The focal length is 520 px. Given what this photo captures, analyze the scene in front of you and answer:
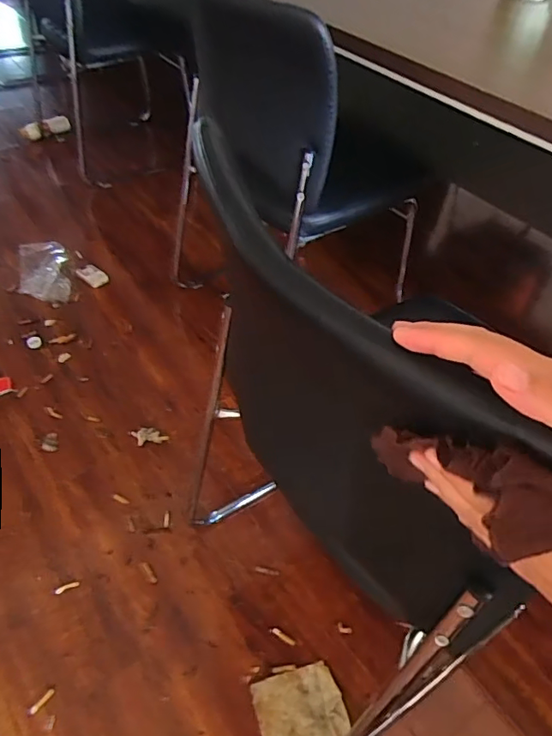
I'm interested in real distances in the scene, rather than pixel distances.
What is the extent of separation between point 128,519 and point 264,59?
2.799 ft

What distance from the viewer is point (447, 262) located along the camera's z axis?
6.009 ft

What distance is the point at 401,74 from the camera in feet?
2.97

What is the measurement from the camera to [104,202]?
178.0 centimetres

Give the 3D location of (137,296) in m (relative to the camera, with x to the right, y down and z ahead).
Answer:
(-0.389, -0.201, 1.469)

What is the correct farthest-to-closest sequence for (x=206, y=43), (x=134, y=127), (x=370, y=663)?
1. (x=134, y=127)
2. (x=370, y=663)
3. (x=206, y=43)

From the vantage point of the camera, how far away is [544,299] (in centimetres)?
179.5

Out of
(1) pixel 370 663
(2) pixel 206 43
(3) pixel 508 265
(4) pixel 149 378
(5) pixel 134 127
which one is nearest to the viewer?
(2) pixel 206 43

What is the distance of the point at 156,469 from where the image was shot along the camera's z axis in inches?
43.68

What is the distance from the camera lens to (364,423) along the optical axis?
0.64 m

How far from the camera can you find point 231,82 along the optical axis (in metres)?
0.84

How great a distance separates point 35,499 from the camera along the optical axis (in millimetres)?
1054

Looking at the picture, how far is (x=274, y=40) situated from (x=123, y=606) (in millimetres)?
963

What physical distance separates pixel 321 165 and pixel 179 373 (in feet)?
2.00

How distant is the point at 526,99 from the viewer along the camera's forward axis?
1.30m

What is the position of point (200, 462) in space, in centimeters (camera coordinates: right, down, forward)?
(-16.3, 20.3, 112.2)

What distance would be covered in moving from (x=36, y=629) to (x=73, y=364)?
61.5 cm

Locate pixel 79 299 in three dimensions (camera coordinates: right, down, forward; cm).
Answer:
(-54.3, -18.8, 144.2)

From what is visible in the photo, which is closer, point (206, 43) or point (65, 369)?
point (206, 43)

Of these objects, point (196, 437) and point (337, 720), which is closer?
point (337, 720)

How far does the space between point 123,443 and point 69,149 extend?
142.7 centimetres

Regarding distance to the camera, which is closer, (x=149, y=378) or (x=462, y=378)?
(x=462, y=378)
